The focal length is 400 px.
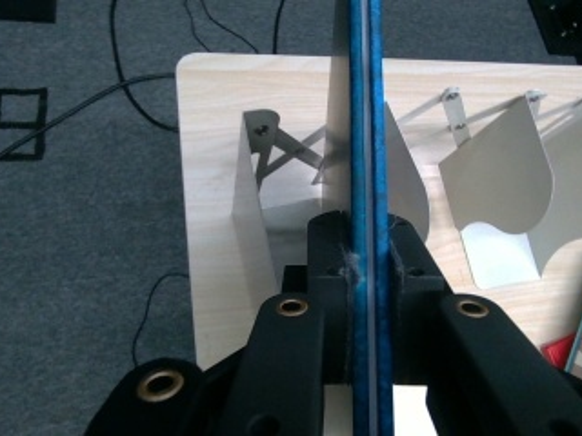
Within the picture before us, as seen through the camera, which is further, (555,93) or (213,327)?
(555,93)

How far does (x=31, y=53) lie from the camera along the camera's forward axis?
111.0 centimetres

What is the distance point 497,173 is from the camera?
13.11 inches

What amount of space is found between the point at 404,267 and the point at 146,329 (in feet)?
3.177

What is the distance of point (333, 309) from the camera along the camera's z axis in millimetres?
77

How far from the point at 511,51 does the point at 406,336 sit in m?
1.731

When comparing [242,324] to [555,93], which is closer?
[242,324]

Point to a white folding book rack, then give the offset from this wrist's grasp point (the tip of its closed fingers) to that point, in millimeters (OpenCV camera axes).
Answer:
(519, 182), offset (169, -37, 198)

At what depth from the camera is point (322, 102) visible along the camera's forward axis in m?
0.436

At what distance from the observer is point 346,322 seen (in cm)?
7.8

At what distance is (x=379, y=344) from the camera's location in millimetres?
77

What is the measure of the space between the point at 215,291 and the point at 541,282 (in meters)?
0.349

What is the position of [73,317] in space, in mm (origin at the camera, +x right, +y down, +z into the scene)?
(-489, 224, 928)

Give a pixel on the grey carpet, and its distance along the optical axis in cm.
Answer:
(53, 226), 98.0 cm

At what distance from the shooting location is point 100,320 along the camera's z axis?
0.934 meters

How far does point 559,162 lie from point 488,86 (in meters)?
0.161

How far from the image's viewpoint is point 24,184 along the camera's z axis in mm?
1000

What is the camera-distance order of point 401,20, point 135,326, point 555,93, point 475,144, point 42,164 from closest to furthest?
point 475,144, point 555,93, point 135,326, point 42,164, point 401,20

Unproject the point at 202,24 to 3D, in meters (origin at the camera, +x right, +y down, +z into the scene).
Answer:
(-0.270, -0.599, 1.241)
